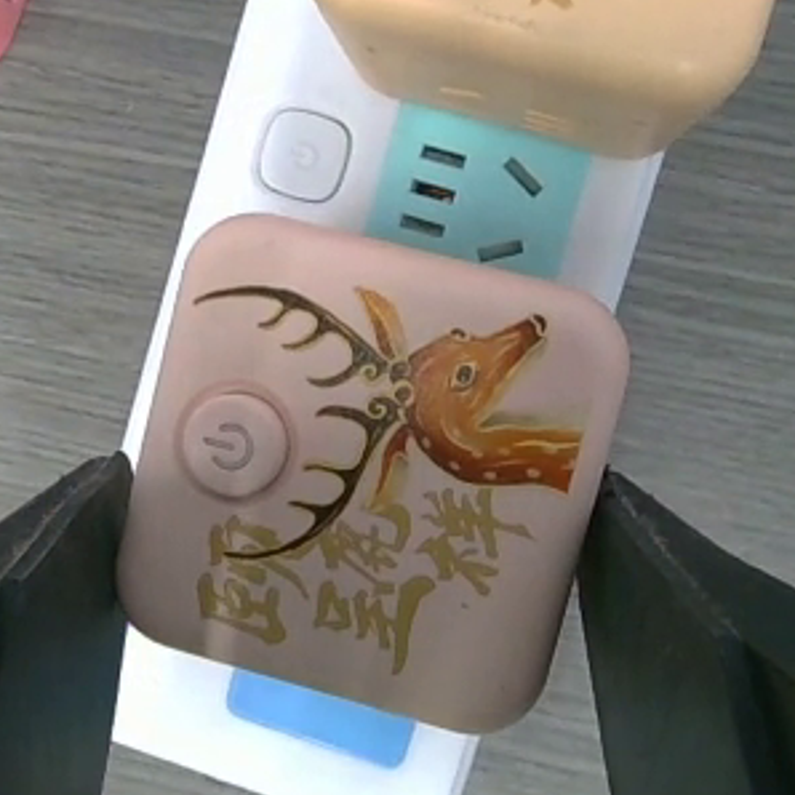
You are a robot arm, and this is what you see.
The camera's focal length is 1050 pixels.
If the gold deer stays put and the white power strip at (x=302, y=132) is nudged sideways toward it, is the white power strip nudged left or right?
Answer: Right
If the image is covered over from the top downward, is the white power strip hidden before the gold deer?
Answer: Yes
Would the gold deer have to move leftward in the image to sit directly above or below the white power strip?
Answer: Yes
